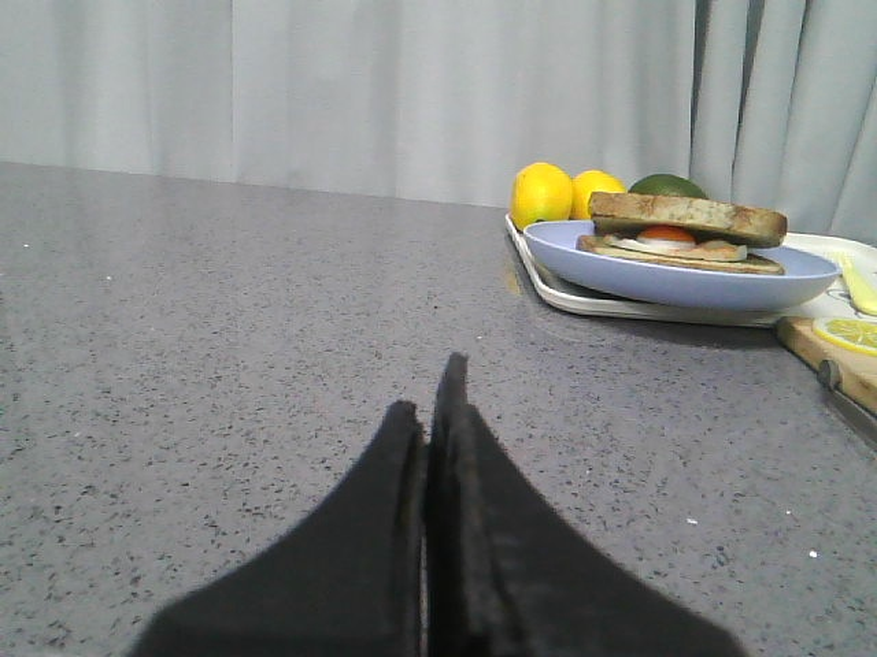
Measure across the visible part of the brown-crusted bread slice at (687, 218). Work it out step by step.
Physical span ≈ 13.9 cm
Opposite edges: (589, 209), (786, 228)
Span in the image = √((786 − 589)² + (228 − 209)²) = 198 px
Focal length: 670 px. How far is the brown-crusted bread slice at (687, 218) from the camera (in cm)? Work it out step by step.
Depth = focal length × physical span / span in the image = 670 × 13.9 / 198 = 47.0 cm
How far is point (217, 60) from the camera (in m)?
0.728
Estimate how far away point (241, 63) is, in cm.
72.9
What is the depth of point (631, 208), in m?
0.494
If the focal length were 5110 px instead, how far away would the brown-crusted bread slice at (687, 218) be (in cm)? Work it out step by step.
Depth = focal length × physical span / span in the image = 5110 × 13.9 / 198 = 358.7 cm
